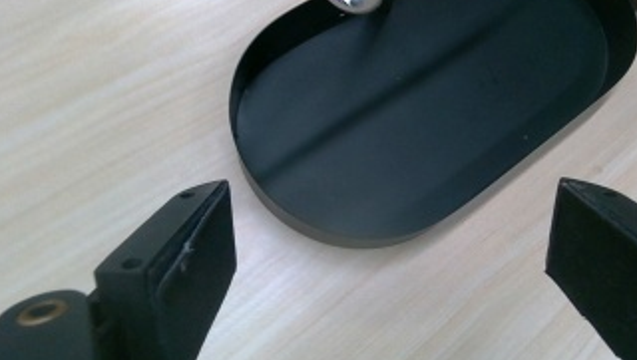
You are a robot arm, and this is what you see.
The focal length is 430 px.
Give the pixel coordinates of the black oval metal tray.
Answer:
426,106
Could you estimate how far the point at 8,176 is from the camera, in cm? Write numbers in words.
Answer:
twenty-five centimetres
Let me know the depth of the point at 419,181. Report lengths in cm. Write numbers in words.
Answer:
twenty-six centimetres
